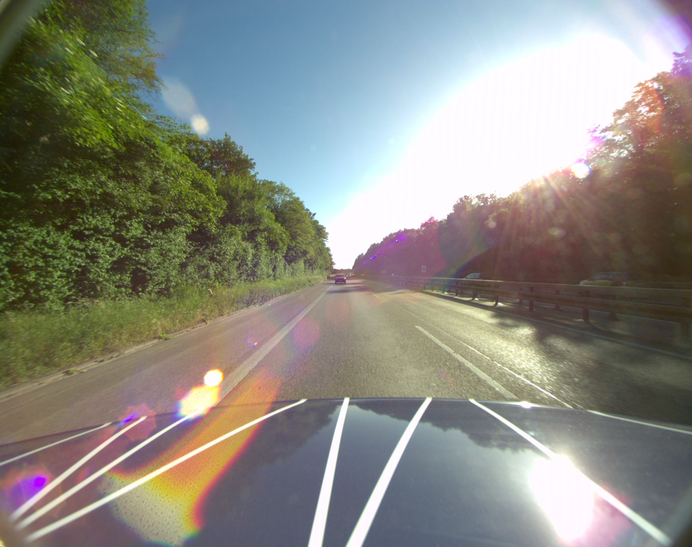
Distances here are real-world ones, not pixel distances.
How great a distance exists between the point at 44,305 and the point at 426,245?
64.8 metres

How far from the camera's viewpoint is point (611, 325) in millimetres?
7498

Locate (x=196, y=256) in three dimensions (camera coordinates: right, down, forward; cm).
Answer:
(-775, -99, 1250)

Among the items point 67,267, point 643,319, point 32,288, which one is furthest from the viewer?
point 67,267

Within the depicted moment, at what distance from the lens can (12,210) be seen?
5.84 metres

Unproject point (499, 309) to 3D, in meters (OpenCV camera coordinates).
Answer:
(6.44, 1.39, 10.32)

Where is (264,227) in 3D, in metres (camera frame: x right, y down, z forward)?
(-6.99, -4.06, 20.45)

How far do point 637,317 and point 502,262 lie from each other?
117ft

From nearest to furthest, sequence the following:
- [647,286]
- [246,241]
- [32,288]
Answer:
[32,288] < [647,286] < [246,241]

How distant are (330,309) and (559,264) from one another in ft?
95.3

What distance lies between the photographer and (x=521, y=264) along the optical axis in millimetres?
32788

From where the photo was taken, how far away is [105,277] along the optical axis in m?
8.29

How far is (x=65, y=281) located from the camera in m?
7.22

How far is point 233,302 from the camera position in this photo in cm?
1078

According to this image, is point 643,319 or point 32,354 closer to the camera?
point 32,354

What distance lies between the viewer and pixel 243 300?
36.3 feet

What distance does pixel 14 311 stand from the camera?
6.12m

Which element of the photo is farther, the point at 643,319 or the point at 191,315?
the point at 191,315

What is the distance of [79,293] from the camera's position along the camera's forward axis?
292 inches

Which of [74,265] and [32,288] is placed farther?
[74,265]

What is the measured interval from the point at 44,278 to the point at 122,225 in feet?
10.6

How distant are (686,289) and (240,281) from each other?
25.1 meters

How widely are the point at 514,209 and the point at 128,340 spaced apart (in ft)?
165
